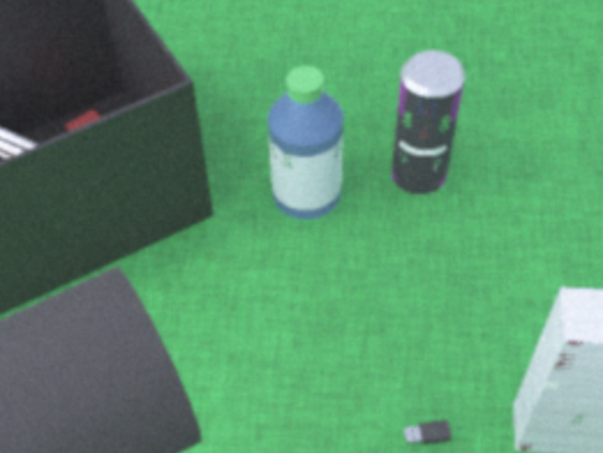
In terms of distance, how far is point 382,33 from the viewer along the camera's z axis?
3.394 ft

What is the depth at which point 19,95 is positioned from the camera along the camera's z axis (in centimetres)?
91.9

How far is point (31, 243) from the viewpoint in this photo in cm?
77.9

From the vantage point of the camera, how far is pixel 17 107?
0.93 metres

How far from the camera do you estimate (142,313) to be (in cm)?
41.9

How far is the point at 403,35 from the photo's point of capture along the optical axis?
1.03 meters

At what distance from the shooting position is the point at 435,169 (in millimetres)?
867
